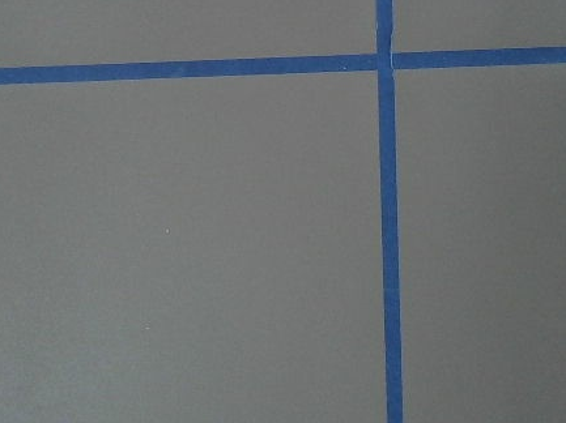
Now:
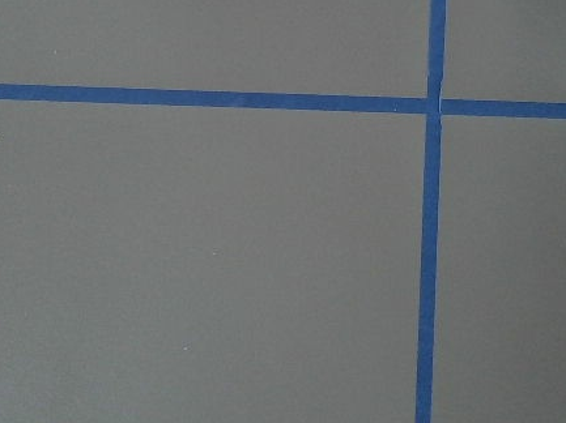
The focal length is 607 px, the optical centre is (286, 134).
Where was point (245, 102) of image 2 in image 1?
[186, 72]
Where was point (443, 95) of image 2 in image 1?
[394, 49]
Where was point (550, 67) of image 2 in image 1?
[506, 11]
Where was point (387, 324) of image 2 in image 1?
[351, 290]
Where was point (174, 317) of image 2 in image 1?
[132, 299]
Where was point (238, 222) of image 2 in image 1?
[190, 198]
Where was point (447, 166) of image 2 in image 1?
[403, 124]
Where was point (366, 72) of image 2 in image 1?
[312, 30]
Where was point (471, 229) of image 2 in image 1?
[432, 187]
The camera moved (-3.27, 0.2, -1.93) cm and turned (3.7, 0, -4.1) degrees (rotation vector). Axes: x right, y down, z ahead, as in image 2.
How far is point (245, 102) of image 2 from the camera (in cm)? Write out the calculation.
Same point in image 1: (186, 72)
Lens distortion: small
With the camera's turn undone = (186, 72) rotated by (-3.7, 0, 4.1) degrees = (190, 104)
Parallax in x = 190 - 245 = -55 px
Pixels from centre = 190 - 286 = -96 px
Depth = (focal length * move right - pixels from centre * move ahead) / parallax = (607 * (-3.27) - (-96) * (-1.93)) / (-55) = (-1984.89 - 185.28) / (-55) = -2170.17 / (-55) = 39.5 cm
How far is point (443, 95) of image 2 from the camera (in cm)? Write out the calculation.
Same point in image 1: (394, 49)
Lens distortion: small
With the camera's turn undone = (394, 49) rotated by (-3.7, 0, 4.1) degrees = (398, 96)
Parallax in x = 398 - 443 = -45 px
Pixels from centre = 398 - 286 = 112 px
Depth = (focal length * move right - pixels from centre * move ahead) / parallax = (607 * (-3.27) - 112 * (-1.93)) / (-45) = (-1984.89 - (-216.16)) / (-45) = -1768.73 / (-45) = 39.3 cm
